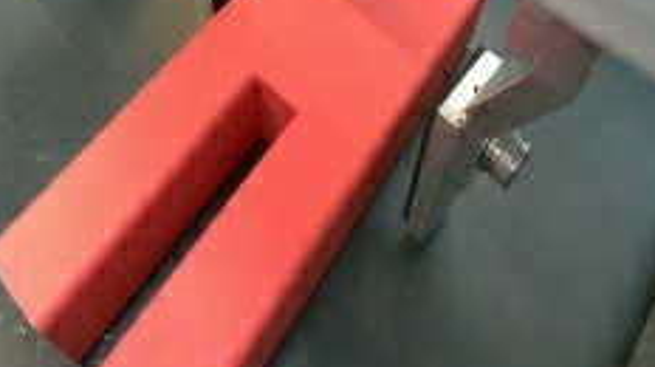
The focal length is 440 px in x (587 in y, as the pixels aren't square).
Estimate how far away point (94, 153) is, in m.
0.119
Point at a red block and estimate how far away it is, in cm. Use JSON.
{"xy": [331, 57], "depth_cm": 13.3}
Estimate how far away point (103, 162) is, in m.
0.118
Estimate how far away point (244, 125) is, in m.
0.137
